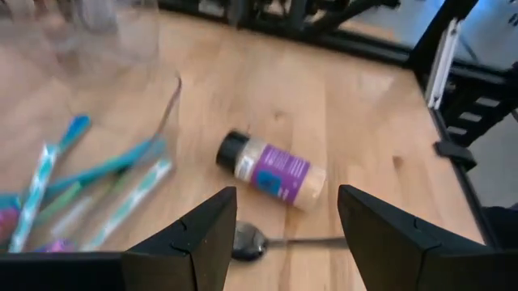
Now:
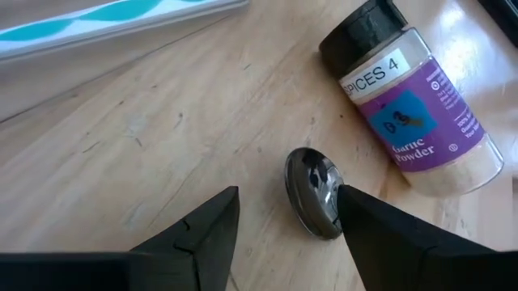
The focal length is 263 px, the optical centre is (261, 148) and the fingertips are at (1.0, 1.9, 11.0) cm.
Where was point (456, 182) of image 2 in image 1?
[312, 196]
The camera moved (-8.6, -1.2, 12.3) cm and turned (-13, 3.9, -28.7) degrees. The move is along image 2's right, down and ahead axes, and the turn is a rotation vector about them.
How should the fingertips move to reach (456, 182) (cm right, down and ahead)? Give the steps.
Same point in image 1: (312, 196)
Lens distortion: small
Corrected for the turn = (312, 196) rotated by (13, -3.9, 28.7) degrees = (279, 152)
Shift in x = 279 - 456 = -177 px
Pixels from centre = 279 - 261 = 18 px
Depth = (focal length * move right - pixels from centre * move ahead) / shift = (263 * (-8.6) - 18 * 12.3) / (-177) = (-2261.8 - 221.4) / (-177) = -2483.2 / (-177) = 14.0 cm
Right of the camera ~ 10.6 cm
Down from the camera ~ 1.8 cm
From the fingertips = (right, down, depth) - fingertips = (10.6, 1.8, 14.0) - (1.0, 1.9, 11.0) = (9.6, -0.1, 3.0) cm
Would the fingertips close on that exact spot? no
